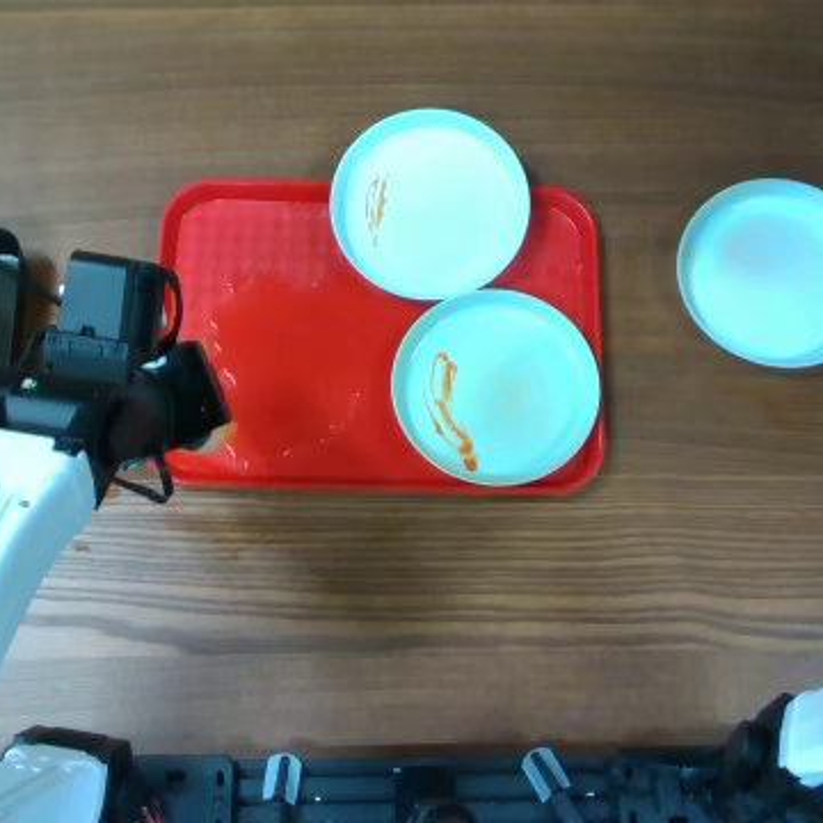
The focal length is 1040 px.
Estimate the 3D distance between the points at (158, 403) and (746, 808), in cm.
49.7
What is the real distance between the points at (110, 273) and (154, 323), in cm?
4.9
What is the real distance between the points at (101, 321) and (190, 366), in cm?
12.6
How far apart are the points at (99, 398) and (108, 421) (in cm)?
1.4
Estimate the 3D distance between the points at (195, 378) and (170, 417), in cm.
4.4
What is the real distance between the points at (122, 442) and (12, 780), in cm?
20.3
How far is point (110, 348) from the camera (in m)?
0.61
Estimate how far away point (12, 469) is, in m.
0.52
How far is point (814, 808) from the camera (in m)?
0.69
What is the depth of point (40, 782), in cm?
60.0
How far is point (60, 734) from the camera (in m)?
0.70
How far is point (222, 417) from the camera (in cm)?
73.1
